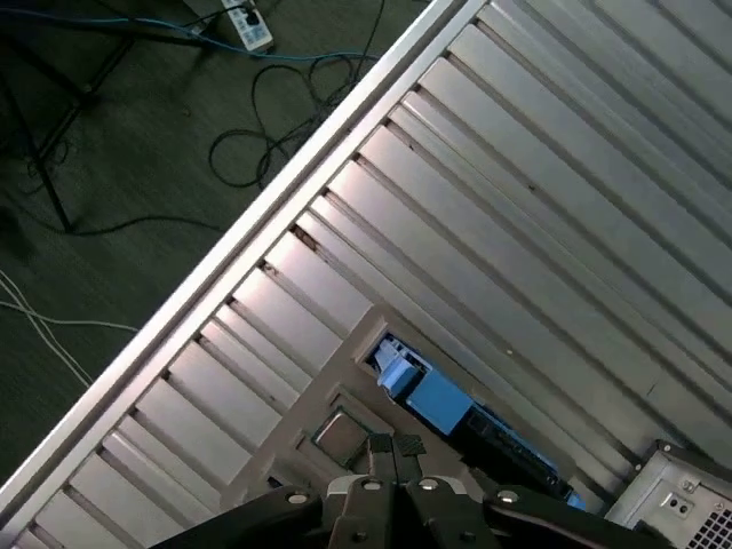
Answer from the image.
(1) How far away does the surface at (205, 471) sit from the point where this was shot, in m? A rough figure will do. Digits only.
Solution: 0.37
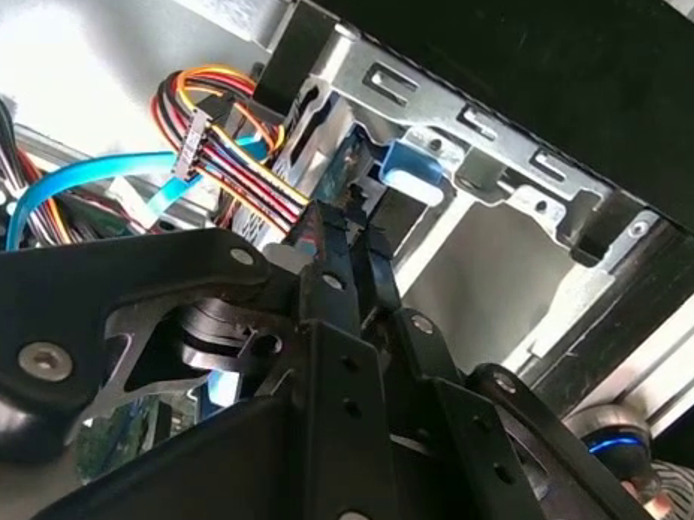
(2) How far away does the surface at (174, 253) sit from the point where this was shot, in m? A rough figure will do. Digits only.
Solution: 0.10
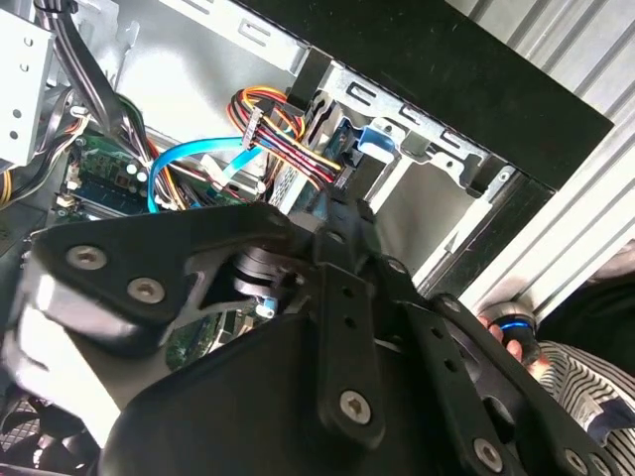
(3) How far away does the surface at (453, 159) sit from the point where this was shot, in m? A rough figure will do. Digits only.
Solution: 0.19
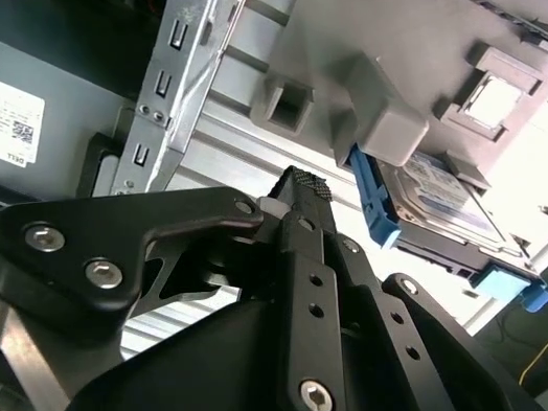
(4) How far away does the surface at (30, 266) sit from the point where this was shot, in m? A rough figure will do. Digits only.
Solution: 0.07
